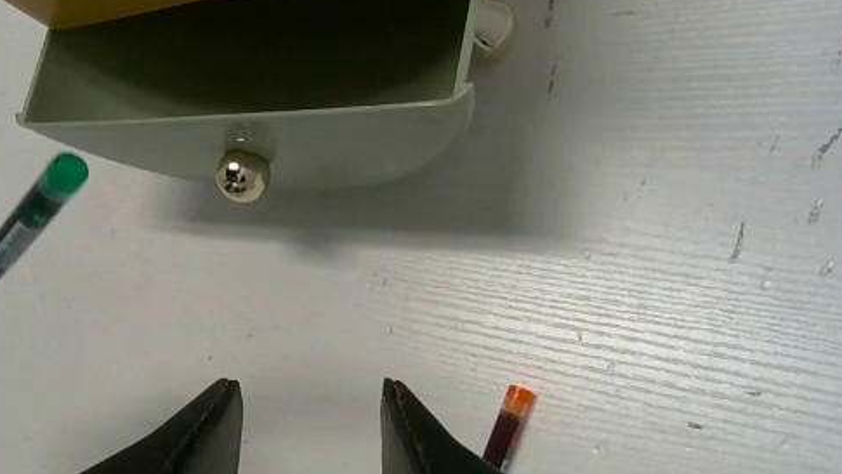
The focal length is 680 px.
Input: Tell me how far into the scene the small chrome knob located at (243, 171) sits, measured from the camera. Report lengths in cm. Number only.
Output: 28.2
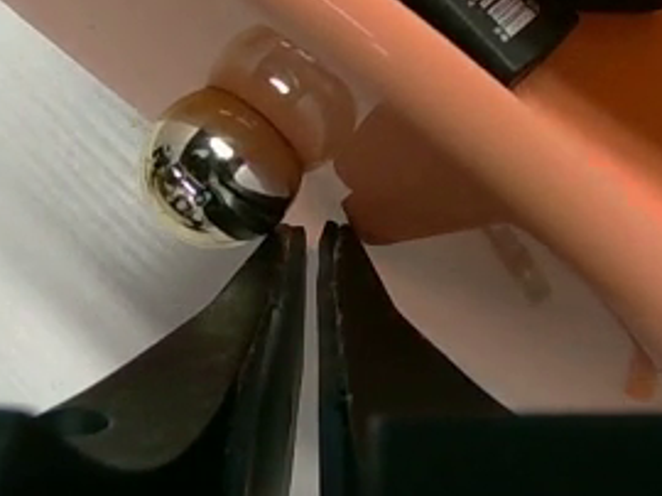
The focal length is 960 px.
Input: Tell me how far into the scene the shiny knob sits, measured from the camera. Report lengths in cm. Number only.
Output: 13.2
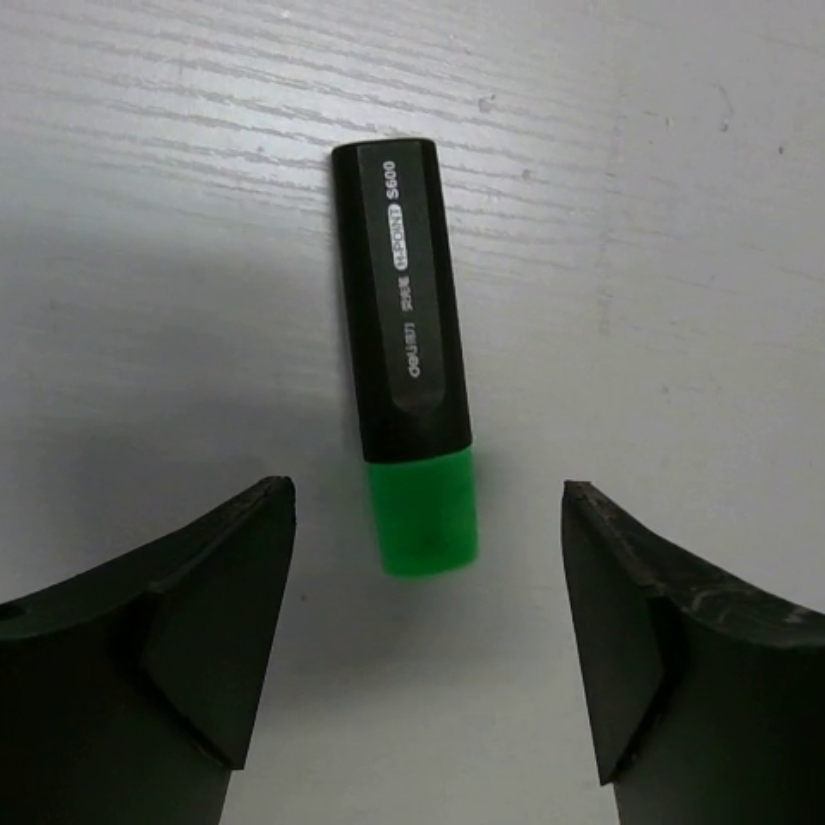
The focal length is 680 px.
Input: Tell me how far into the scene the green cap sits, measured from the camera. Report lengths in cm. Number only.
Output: 16.6
